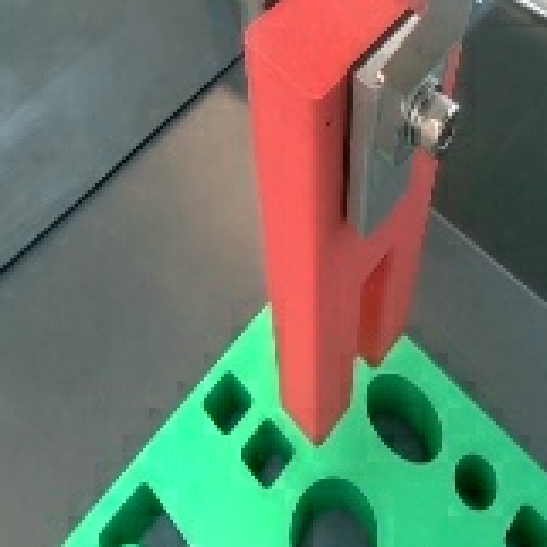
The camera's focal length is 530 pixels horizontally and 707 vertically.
Let me know the depth of pixel (x=168, y=450).
A: 1.274 m B: 0.830 m C: 0.352 m D: 0.541 m
Answer: C: 0.352 m
Compare the depth of pixel (x=365, y=42) and pixel (x=484, y=215). Which is farther?
A: pixel (x=484, y=215) B: pixel (x=365, y=42)
Answer: A: pixel (x=484, y=215)
In three-dimensional space, how far apart are pixel (x=208, y=327) and pixel (x=365, y=42)?
A: 0.182 m B: 0.350 m
Answer: B: 0.350 m
Quick one: depth of pixel (x=208, y=327)?
A: 0.063 m B: 0.232 m C: 0.447 m D: 0.121 m
Answer: C: 0.447 m
quick q: pixel (x=73, y=399) under 0.19 m from the cam?
A: No B: Yes
Answer: A: No
Of the two, pixel (x=436, y=120) and pixel (x=171, y=331), which one is farther back?
A: pixel (x=436, y=120) B: pixel (x=171, y=331)
Answer: B: pixel (x=171, y=331)
What distance is there between pixel (x=73, y=399) and pixel (x=436, y=120)?
A: 0.055 m B: 0.202 m C: 0.386 m D: 0.105 m
Answer: C: 0.386 m
Pixel (x=484, y=215) to pixel (x=171, y=331), how far?
A: 0.045 m B: 0.150 m C: 0.082 m D: 0.273 m
Answer: D: 0.273 m
